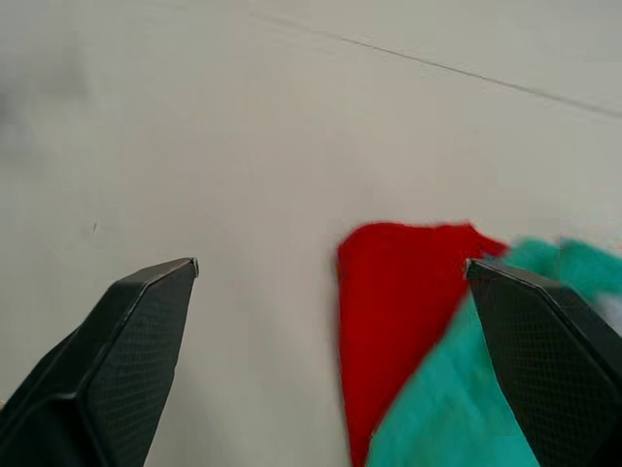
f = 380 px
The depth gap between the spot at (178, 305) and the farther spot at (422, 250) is 15.2 cm.
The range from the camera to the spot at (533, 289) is 7.3 cm.
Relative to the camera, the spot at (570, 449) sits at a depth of 6.2 cm.
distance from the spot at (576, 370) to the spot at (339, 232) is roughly 21.0 cm
